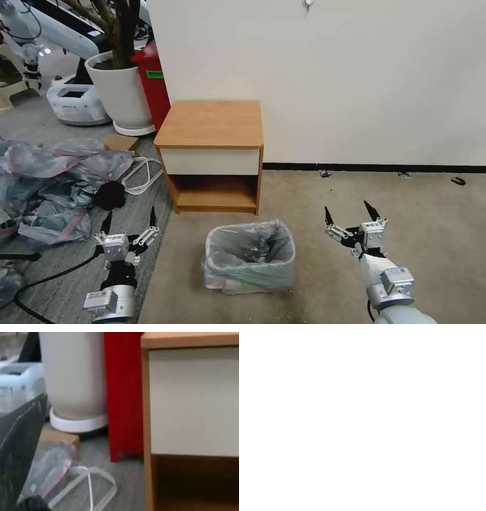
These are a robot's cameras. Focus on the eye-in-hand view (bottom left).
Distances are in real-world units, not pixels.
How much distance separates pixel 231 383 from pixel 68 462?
0.58m

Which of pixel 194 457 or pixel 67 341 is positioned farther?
pixel 67 341

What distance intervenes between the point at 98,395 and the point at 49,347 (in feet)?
0.86

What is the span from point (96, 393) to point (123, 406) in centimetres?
19.2

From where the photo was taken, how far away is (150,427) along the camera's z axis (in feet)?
1.42

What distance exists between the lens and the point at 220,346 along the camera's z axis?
36.0 cm

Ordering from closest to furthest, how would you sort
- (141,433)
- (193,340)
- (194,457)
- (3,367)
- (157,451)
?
(193,340) → (157,451) → (194,457) → (141,433) → (3,367)

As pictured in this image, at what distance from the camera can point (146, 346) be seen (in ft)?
1.25

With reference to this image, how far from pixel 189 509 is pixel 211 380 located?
1.196ft

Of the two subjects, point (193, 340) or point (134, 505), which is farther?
point (134, 505)

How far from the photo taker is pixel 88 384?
1038mm

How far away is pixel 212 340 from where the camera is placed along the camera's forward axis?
0.35 metres

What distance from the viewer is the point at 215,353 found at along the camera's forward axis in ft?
1.20

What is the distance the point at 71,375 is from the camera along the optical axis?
3.360 ft

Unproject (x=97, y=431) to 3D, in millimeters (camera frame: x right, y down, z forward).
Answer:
(-110, 37, 1205)

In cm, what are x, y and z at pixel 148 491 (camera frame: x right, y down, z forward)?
(5.8, 10.4, 47.7)

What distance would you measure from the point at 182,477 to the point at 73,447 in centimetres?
37.6

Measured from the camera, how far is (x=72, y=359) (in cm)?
100.1

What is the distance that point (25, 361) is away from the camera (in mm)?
1517

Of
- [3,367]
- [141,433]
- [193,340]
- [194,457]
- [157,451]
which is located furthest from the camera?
[3,367]

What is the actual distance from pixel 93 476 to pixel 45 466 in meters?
0.18

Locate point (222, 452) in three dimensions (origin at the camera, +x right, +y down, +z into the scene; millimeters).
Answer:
(180, 41, 414)

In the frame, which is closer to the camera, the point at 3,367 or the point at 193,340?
the point at 193,340
